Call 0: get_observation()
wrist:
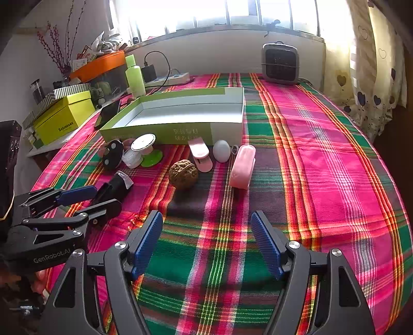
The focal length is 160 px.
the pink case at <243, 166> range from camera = 14.6cm.
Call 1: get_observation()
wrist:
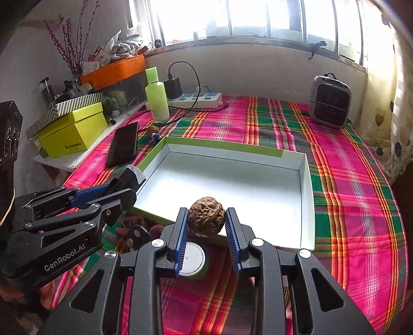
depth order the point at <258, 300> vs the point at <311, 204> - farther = The point at <311, 204>.
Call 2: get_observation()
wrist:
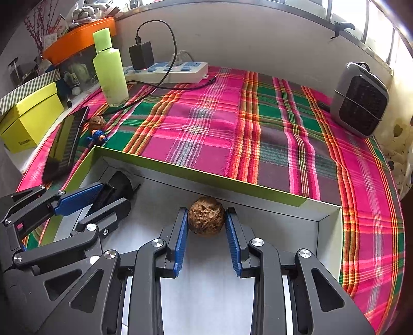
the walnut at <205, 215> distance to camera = 10.7cm.
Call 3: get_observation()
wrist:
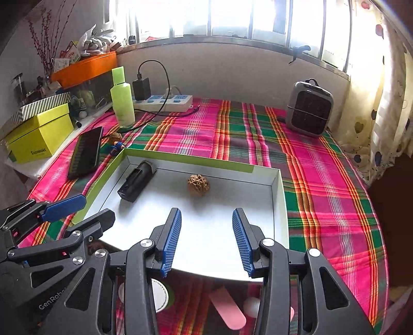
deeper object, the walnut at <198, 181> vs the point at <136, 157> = The point at <136, 157>.
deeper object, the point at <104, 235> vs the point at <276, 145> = The point at <276, 145>.
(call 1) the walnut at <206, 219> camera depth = 10.5cm.
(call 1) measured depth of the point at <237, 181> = 22.8cm.
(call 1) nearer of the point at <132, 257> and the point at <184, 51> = The point at <132, 257>.
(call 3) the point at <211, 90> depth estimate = 52.8cm.
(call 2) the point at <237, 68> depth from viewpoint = 38.4cm.
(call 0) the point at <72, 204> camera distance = 14.3cm.
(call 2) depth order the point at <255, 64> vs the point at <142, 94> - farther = The point at <255, 64>.
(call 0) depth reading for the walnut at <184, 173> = 15.1cm.
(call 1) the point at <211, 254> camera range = 15.9cm.
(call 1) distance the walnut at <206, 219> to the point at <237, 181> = 13.3cm.
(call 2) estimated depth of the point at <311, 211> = 10.9cm.
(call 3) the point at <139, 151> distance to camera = 23.1cm.
